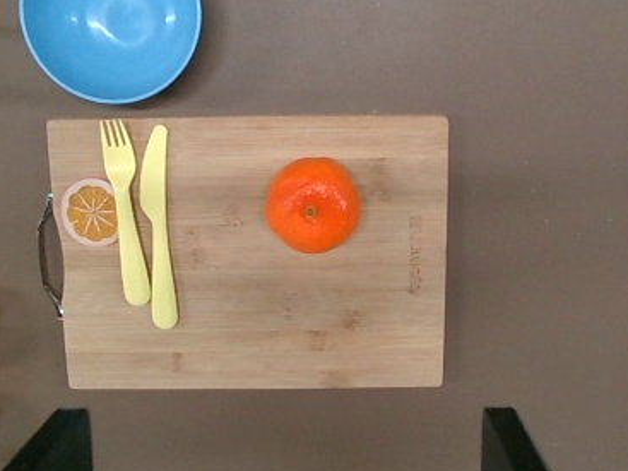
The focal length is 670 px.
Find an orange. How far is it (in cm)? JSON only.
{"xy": [315, 202], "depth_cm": 48.9}
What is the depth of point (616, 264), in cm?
57.2
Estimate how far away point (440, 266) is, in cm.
56.2
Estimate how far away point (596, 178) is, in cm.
56.0
